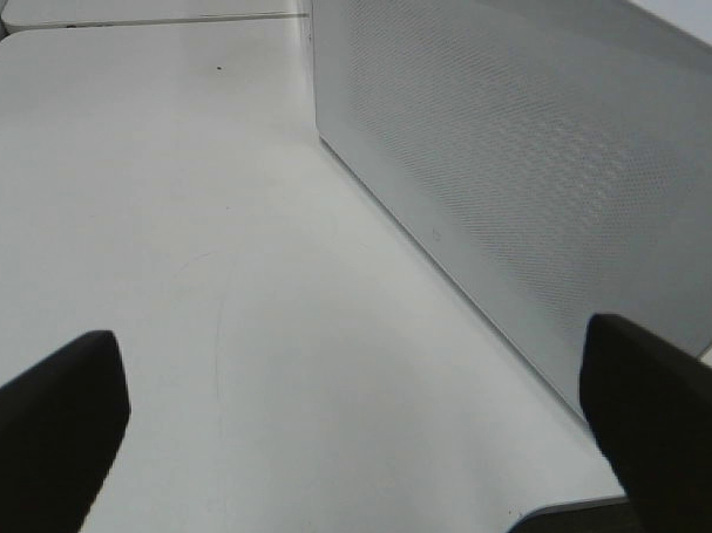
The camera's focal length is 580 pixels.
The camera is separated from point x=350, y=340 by 16 inches.
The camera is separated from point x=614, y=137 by 10 inches.
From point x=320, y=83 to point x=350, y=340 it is 9 inches.
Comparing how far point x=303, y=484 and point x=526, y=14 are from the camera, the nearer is point x=526, y=14.
